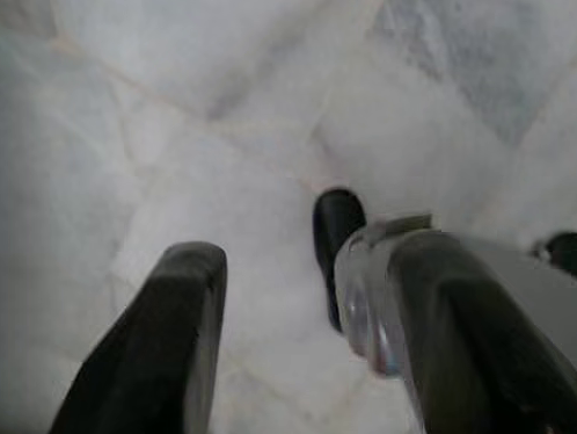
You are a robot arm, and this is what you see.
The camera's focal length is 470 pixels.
Input: Is the point at 152,161 less than 44 cm out from the lens? Answer yes or no.
Output: no
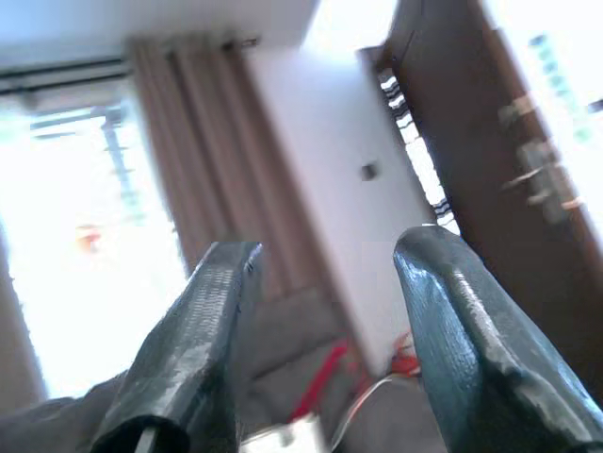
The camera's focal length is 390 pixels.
Input: Is the point at 49,424 less than 150 cm out from the lens? Answer yes or no.
Output: yes
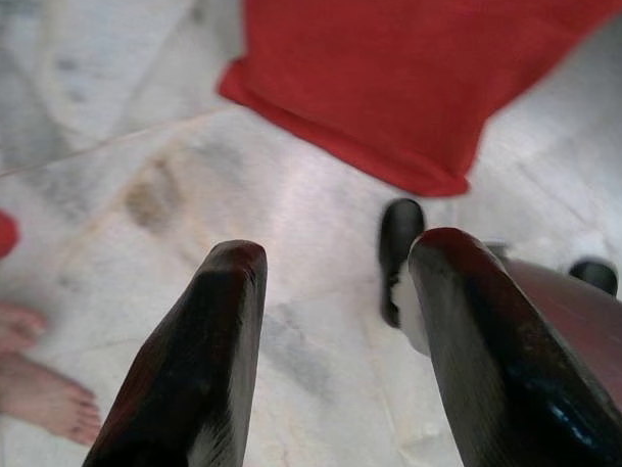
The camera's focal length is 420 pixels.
Input: Is the point at 275,345 less than 100 cm out from the lens? Answer yes or no.
Output: yes
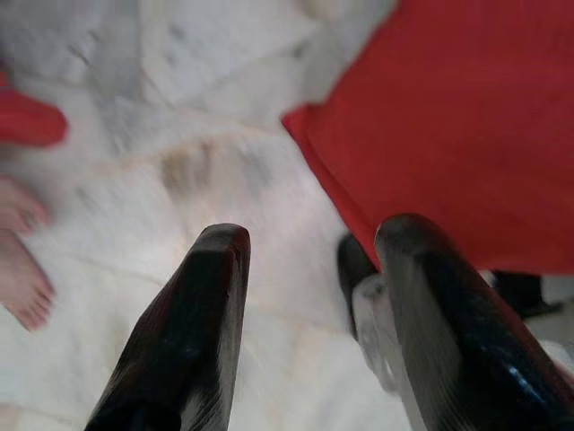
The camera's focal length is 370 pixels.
Input: Is the point at 129,278 less than 37 cm out from the lens? Answer yes or no.
Output: no
